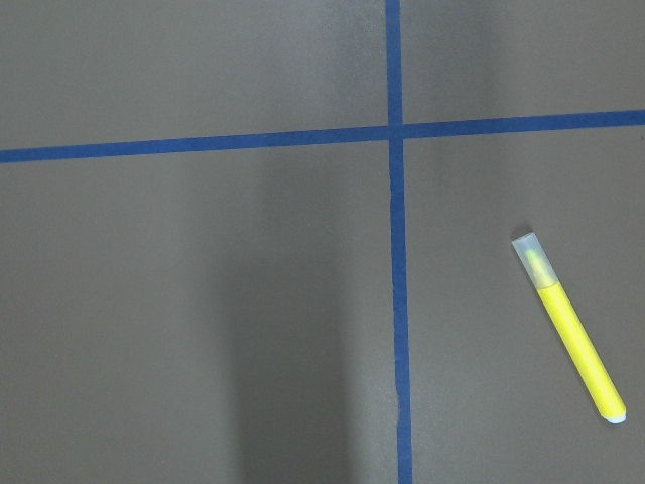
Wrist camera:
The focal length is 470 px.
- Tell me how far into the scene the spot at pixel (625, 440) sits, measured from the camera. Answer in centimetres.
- 31.2cm
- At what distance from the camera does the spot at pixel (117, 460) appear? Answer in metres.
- 0.359m
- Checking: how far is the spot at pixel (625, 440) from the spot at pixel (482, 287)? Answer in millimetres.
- 139mm
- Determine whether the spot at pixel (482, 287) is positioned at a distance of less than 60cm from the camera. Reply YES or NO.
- YES
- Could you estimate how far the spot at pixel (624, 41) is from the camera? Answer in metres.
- 0.306m
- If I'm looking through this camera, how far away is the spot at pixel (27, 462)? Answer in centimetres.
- 36.9cm
